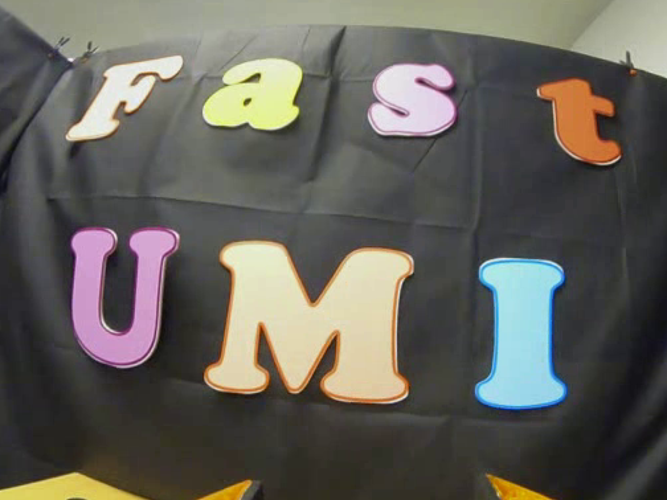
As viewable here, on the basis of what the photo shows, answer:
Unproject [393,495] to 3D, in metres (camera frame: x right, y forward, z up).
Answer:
(0.101, 0.641, -0.499)

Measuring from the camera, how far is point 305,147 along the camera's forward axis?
36.33 inches

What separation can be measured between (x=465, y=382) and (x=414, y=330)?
0.472ft

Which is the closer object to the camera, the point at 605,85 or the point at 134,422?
the point at 134,422

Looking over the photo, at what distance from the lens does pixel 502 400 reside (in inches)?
26.68

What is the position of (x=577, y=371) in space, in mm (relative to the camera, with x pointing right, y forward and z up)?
(462, 678, -251)

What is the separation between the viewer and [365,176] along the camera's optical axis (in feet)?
2.881

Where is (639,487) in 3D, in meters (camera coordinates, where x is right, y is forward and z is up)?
(0.663, 0.602, -0.569)

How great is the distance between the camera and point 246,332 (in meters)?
0.763

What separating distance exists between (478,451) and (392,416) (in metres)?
0.178

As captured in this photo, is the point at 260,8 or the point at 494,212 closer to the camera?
the point at 494,212

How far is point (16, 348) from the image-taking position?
810 mm

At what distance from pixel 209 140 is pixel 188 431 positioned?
72.8cm

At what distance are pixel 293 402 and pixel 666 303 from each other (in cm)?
81.9

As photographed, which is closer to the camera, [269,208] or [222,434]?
[222,434]

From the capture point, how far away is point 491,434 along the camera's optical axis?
65.7 centimetres

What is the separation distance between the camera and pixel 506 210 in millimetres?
819

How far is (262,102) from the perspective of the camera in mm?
990

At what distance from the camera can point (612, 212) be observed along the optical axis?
0.791 m

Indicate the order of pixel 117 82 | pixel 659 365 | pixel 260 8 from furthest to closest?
pixel 260 8 > pixel 117 82 > pixel 659 365

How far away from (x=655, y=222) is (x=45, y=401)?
4.883 ft

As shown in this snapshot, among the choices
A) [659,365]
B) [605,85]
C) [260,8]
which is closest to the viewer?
[659,365]

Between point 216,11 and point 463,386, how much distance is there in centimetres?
304.8
